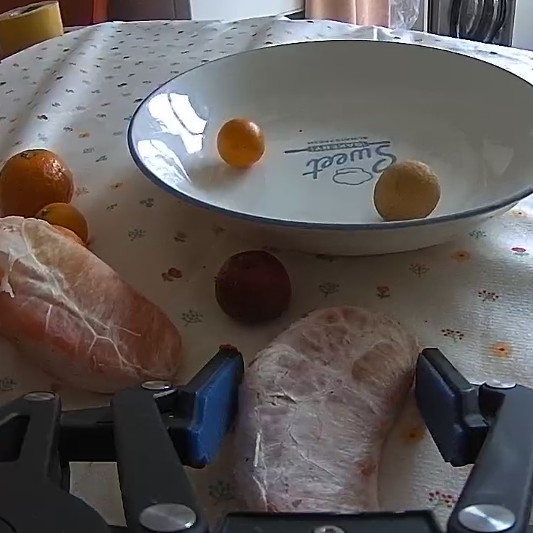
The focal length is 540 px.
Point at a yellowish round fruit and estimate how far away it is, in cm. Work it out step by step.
Location: (407, 192)
Edges: (373, 192), (440, 188)
Span in pixels = sqrt((440 - 373)**2 + (192 - 188)**2) = 67 px
Physical span ~ 2.7 cm
Distance = focal length * physical span / span in pixels = 540 * 2.7 / 67 = 21.8 cm
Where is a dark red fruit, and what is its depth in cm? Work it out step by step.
Location: (253, 287)
Edges: (215, 287), (290, 287)
Span in pixels = 290 - 215 = 75 px
Physical span ~ 2.7 cm
Distance = focal length * physical span / span in pixels = 540 * 2.7 / 75 = 19.4 cm
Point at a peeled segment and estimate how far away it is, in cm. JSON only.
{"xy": [51, 297], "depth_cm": 14.3}
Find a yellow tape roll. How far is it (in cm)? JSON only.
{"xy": [30, 24], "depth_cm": 49.0}
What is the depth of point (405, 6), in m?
1.440
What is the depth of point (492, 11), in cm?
181.9
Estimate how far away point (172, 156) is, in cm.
24.5
